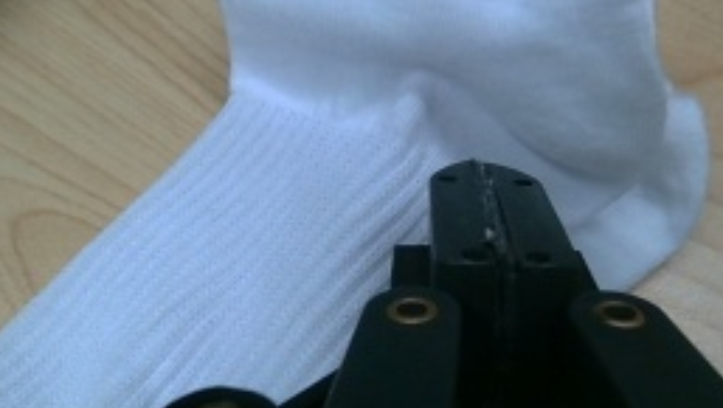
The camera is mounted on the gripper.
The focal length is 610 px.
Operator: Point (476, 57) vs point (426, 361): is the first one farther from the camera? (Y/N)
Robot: Y
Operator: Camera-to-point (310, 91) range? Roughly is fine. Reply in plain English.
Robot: It's 12 centimeters away.
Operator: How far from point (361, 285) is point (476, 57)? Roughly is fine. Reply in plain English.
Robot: About 5 centimeters apart.
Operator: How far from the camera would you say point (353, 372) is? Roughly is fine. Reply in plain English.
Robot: Roughly 6 centimeters.
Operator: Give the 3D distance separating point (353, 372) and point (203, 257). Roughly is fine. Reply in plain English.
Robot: My estimate is 7 centimeters.
